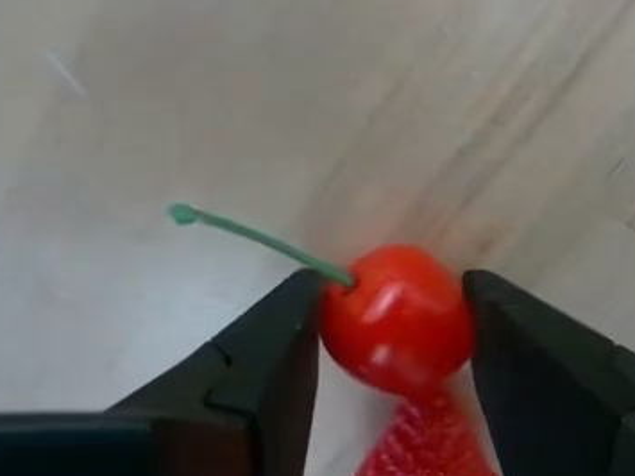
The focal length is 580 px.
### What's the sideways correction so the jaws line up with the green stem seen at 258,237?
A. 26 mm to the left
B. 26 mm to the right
A

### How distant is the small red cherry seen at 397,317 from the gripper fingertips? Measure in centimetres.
1.6 cm.

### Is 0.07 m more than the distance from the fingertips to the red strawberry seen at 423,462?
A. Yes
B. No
A

